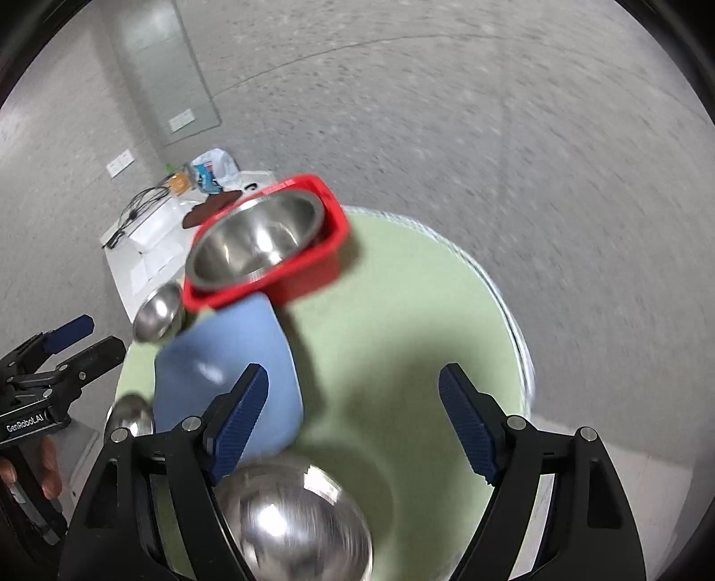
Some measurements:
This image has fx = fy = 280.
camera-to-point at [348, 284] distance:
349 mm
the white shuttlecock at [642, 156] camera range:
not in view
